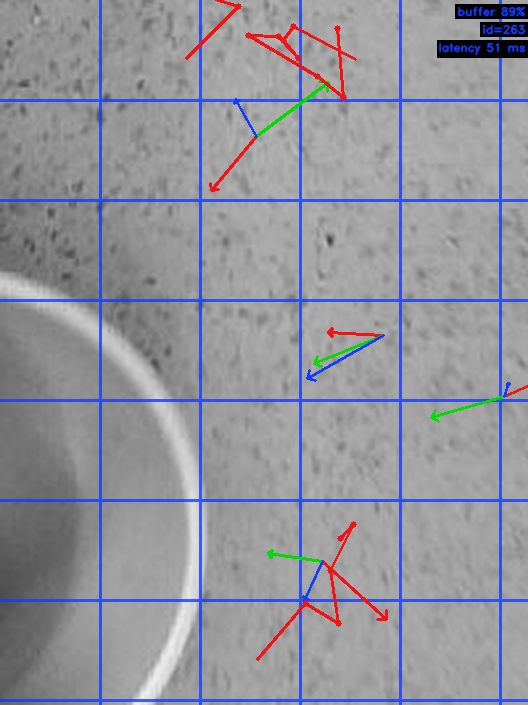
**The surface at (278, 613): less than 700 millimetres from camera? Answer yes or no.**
Yes.

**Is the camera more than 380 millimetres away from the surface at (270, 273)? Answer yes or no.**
No.

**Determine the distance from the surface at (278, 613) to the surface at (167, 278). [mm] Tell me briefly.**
85 millimetres

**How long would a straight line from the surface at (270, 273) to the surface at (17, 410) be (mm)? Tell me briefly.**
roughly 80 millimetres

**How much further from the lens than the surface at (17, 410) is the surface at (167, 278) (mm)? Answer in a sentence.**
My estimate is 45 millimetres.

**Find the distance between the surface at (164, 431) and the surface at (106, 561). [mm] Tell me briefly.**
approx 38 millimetres

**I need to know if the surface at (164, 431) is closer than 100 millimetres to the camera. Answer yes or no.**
No.

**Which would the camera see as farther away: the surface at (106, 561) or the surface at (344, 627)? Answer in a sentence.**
My answer is the surface at (344, 627).

